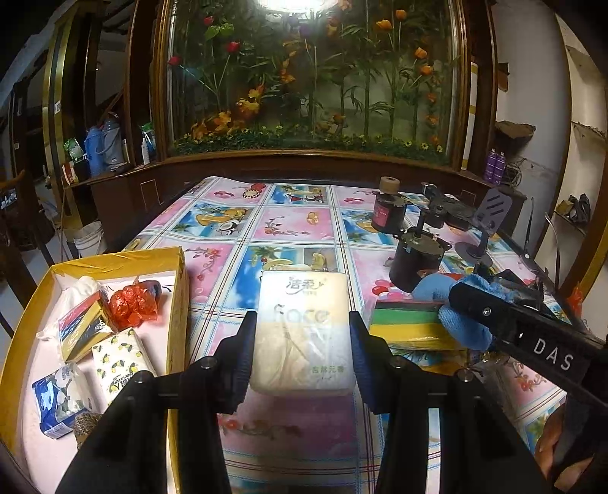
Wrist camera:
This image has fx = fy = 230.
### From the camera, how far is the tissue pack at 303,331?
10.8 cm

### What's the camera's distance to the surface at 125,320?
18.3 cm

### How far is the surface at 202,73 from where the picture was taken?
95.2 cm

